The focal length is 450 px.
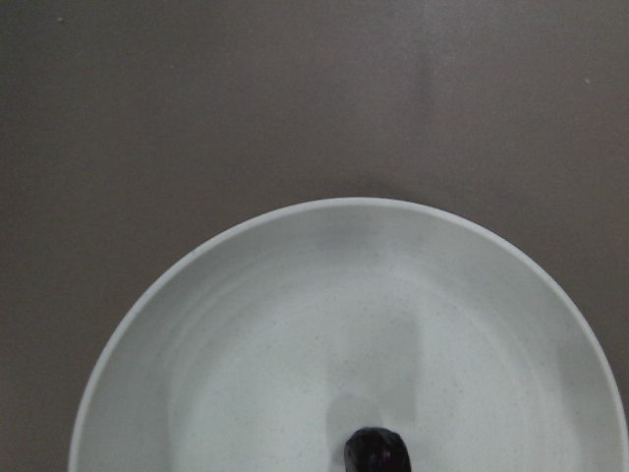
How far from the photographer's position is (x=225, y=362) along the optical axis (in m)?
0.181

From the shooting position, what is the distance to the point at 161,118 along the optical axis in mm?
190

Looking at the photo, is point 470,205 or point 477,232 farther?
point 470,205

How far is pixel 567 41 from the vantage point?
0.662ft

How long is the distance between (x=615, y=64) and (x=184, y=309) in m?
0.213

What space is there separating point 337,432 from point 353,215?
88mm

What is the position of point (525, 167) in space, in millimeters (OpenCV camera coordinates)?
(91, -29, 198)

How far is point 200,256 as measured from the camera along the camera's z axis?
0.517ft

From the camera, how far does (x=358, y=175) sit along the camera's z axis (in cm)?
19.4

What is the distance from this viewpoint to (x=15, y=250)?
185mm

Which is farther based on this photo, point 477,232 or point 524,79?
point 524,79

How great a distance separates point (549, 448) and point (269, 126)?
0.579 feet

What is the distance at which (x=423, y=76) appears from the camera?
197 millimetres

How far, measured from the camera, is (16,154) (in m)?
0.186

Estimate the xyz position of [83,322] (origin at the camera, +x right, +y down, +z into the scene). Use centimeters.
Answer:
(-9.5, 3.6, 18.5)

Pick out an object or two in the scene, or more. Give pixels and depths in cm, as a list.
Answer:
- red cherry (375,452): 16.6 cm

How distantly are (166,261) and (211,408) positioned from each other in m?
0.062
